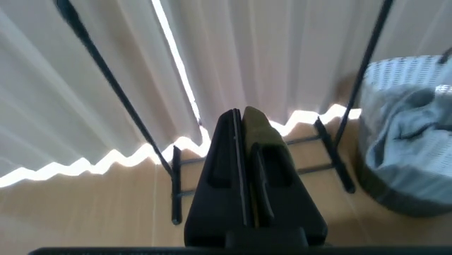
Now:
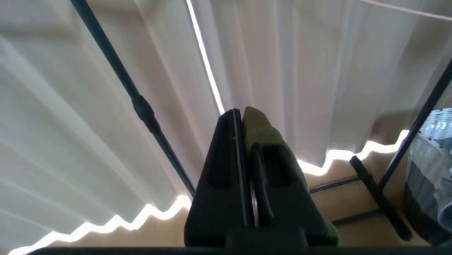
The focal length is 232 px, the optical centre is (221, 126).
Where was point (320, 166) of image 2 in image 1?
[283, 124]
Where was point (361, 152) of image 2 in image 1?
[325, 114]
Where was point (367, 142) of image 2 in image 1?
[333, 104]
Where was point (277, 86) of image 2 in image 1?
[228, 21]
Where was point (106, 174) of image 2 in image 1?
[66, 108]
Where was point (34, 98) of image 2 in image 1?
out of view
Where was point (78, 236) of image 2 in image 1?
[44, 176]
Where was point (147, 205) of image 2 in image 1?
[112, 149]
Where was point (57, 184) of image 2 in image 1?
[14, 112]
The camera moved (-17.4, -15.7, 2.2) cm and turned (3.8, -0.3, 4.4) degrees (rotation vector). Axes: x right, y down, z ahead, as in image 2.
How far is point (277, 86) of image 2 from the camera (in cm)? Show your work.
In image 1: (228, 21)
Lens distortion: small
Without the rotation = (228, 21) rotated by (-3.8, 0.3, -4.4) degrees = (222, 39)
Disparity in x = 222 − 277 = -55 px
Pixels from centre = 222 − 221 = 1 px
Depth = (focal length × move right − pixels from centre × move ahead) / disparity = (232 × (-17.4) − 1 × 2.2) / (-55) = (-4036.8 − 2.2) / (-55) = -4039 / (-55) = 73.4 cm
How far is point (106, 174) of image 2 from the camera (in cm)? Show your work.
In image 1: (66, 108)
Lens distortion: small
Without the rotation = (66, 108) rotated by (-3.8, 0.3, -4.4) degrees = (68, 135)
Disparity in y = 135 − 174 = -39 px
Pixels from centre = 135 − 126 = 9 px
Depth = (focal length × move down − pixels from centre × move ahead) / disparity = (232 × (-15.7) − 9 × 2.2) / (-39) = (-3642.4 − 19.8) / (-39) = -3662.2 / (-39) = 93.9 cm
